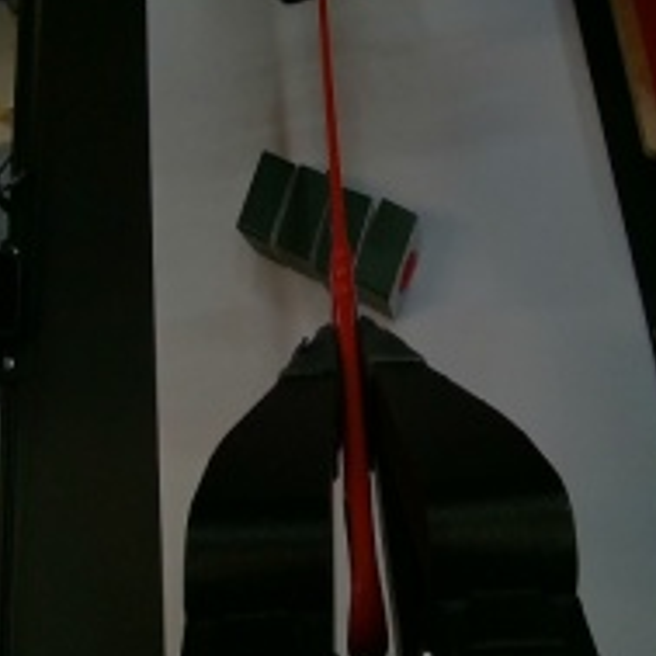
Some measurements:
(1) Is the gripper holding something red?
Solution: Yes, a long red object.
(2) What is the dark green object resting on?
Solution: It is resting on a white surface that looks like a sheet of paper.
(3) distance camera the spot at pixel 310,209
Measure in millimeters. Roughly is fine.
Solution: Around 286 mm.
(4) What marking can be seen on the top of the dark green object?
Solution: It has thin pale lines running across it, dividing it into sections.
